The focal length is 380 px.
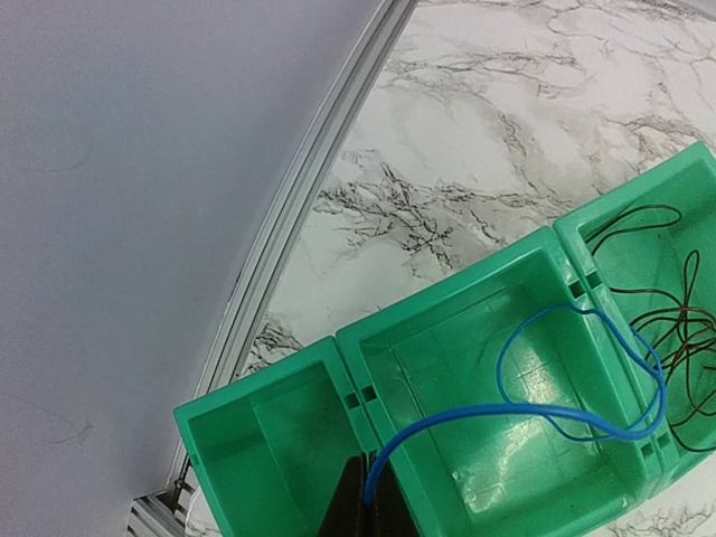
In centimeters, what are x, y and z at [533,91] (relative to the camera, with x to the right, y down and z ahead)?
(13.9, -15.2, 26.6)

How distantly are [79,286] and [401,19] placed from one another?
37.7 cm

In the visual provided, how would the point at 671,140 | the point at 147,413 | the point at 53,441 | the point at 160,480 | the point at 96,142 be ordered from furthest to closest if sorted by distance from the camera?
the point at 160,480 → the point at 147,413 → the point at 671,140 → the point at 53,441 → the point at 96,142

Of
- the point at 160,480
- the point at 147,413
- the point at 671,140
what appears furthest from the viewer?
the point at 160,480

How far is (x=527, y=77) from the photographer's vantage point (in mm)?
269

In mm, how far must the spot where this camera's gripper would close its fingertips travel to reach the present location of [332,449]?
178

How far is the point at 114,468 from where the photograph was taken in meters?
0.265

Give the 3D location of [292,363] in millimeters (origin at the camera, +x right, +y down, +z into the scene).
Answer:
(-38, 46, 192)

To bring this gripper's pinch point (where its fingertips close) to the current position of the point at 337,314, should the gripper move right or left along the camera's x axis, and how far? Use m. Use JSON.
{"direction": "left", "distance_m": 0.021}

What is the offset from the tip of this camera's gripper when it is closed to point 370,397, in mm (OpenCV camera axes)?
(2, 5, 83)

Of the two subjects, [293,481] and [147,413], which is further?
[147,413]

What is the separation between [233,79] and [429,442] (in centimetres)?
29.5

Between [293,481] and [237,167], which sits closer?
[293,481]

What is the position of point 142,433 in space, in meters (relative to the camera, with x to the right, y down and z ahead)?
(-0.208, 0.148, 0.291)

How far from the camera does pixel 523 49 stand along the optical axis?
0.275m

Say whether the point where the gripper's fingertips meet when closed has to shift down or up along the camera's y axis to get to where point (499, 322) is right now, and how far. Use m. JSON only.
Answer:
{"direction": "up", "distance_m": 0.022}

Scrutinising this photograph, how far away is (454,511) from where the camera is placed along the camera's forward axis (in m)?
0.188

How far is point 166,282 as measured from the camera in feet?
0.898

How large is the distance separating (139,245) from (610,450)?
0.344m

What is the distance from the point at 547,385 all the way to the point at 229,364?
0.259 meters

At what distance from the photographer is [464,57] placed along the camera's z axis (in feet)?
0.946

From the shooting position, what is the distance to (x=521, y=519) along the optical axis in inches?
7.69

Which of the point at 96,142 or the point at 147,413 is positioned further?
the point at 147,413

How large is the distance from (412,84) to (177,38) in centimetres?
19.4

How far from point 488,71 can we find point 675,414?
30.4 cm

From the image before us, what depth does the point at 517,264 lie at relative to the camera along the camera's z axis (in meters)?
0.173

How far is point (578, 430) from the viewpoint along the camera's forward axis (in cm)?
20.9
